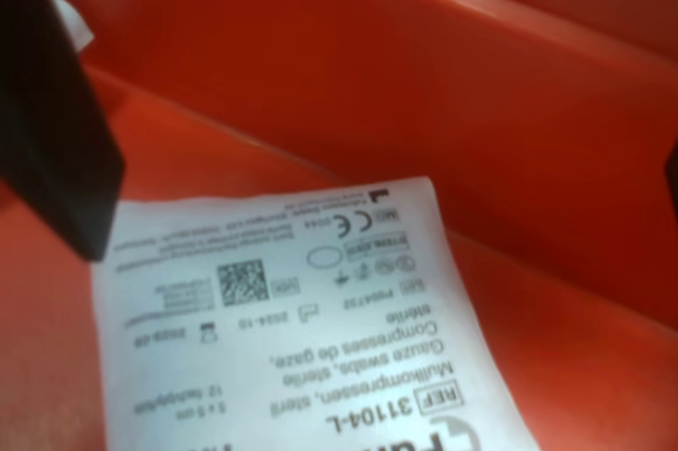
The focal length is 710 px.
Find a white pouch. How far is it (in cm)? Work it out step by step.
Position in the image: (308, 400)
Edges: (104, 393), (495, 367)
Size in pixels = √((495 - 104)² + (393 - 367)²) = 392 px
Real size ≈ 6.6 cm
Depth = focal length · real size / size in pixels = 710 · 6.6 / 392 = 12.0 cm
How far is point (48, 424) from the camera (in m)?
0.141
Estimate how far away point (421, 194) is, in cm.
14.4
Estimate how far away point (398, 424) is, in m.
0.116
